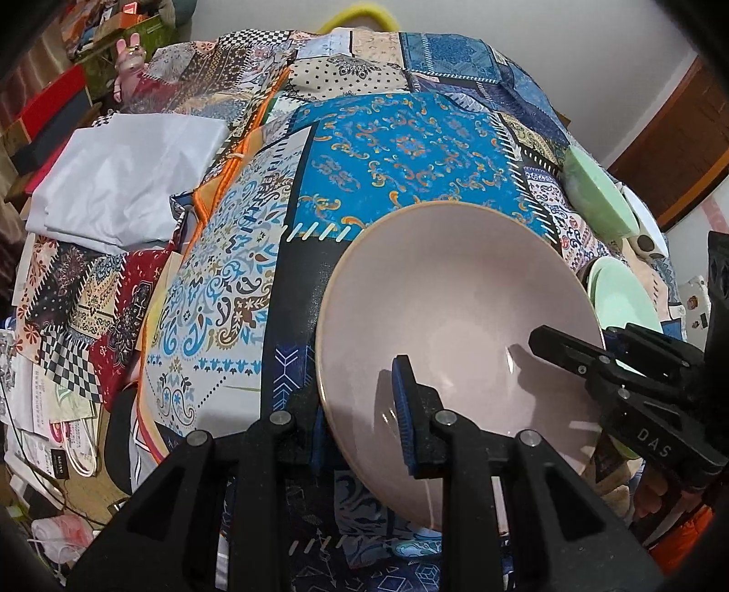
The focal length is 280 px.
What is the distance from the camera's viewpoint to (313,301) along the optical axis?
147 millimetres

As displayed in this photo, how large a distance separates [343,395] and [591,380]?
0.116 meters

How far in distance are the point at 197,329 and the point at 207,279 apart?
0.036 m

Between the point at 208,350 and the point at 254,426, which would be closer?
the point at 254,426

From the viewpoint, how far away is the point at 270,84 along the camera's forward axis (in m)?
0.387

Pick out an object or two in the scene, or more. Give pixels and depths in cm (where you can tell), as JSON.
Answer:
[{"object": "patchwork bedspread", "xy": [401, 146], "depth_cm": 22.7}, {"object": "large pink bowl", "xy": [460, 310], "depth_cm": 15.5}, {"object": "folded white cloth", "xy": [123, 178]}, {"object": "white spotted bowl", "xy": [647, 228]}]

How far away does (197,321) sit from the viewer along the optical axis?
0.507 feet

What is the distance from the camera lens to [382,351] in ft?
0.424

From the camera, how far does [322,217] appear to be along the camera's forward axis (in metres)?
0.170

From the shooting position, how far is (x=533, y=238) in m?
0.140

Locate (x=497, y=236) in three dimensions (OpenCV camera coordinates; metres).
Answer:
(0.075, -0.033, 0.144)

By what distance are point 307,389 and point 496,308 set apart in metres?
0.120

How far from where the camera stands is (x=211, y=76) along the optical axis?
1.666 feet

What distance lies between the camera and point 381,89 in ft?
1.342

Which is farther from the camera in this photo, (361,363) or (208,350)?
(208,350)

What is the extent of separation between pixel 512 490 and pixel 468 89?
0.720 m

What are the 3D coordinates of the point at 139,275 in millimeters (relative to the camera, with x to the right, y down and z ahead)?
(-250, -21, 235)
